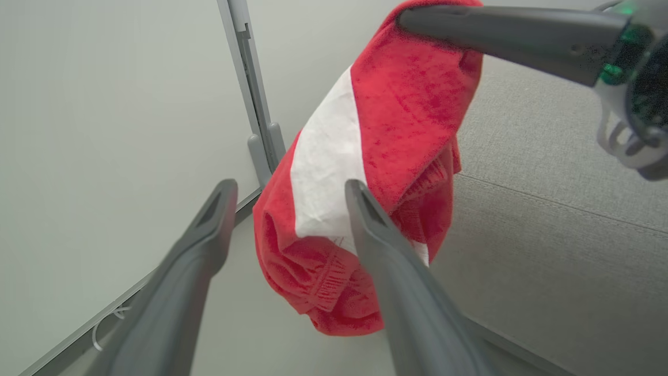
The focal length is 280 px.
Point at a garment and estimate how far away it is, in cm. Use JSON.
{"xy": [377, 135], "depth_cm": 12.0}
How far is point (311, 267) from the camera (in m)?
0.136
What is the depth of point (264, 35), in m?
0.692
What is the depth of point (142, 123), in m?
0.537
